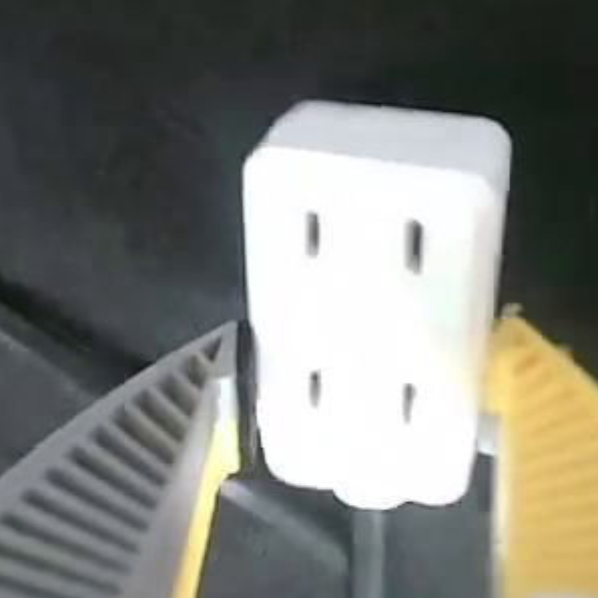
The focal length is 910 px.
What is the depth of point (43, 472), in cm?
9.8
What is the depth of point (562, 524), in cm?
9.2
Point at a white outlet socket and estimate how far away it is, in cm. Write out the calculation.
Position in the image: (376, 314)
Endpoints: (244, 294), (490, 320)
Apparent size = √((490 − 244)² + (320 − 294)²) = 247 px
Actual size ≈ 3.1 cm
Depth = focal length × actual size ÷ apparent size = 910 × 3.1 ÷ 247 = 11.4 cm
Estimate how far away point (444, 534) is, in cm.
16.5
